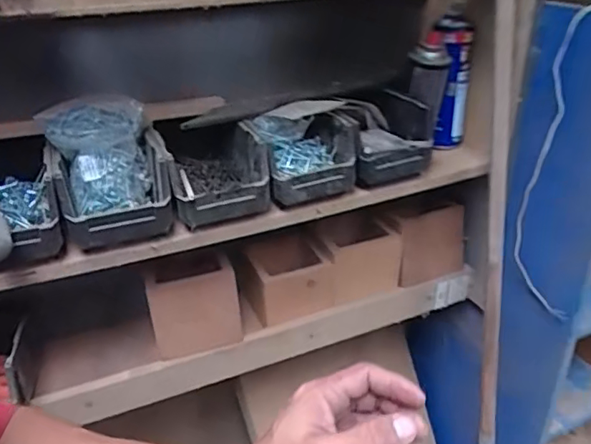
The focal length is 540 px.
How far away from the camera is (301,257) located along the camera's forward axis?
3.193ft

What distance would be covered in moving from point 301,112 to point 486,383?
0.544 metres

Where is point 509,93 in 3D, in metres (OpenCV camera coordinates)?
(0.309, -0.185, 0.776)

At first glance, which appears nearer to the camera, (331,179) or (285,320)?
(331,179)

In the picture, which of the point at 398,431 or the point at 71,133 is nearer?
the point at 398,431

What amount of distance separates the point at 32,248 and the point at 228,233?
0.239 metres

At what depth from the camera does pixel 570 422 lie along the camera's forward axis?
101.2 cm

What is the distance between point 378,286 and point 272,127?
0.348 metres

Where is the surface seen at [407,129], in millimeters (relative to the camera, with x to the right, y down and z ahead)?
(180, -148, 866)

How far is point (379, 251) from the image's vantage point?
3.107ft

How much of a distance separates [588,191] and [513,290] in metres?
0.188

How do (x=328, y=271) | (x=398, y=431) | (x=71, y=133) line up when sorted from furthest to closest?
(x=328, y=271)
(x=71, y=133)
(x=398, y=431)

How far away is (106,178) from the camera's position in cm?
71.4

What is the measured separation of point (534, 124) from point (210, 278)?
1.786 feet

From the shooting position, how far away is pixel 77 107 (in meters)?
0.716

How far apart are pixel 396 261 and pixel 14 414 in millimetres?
703

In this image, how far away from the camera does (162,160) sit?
711mm

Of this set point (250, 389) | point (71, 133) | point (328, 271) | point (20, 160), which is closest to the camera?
point (71, 133)

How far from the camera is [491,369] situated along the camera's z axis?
35.13 inches

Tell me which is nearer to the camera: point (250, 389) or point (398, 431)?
point (398, 431)

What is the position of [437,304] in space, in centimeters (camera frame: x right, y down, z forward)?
(26.8, 15.6, 101.4)

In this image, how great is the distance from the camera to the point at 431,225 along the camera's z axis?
97.9 cm

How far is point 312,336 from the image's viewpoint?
92.5 cm
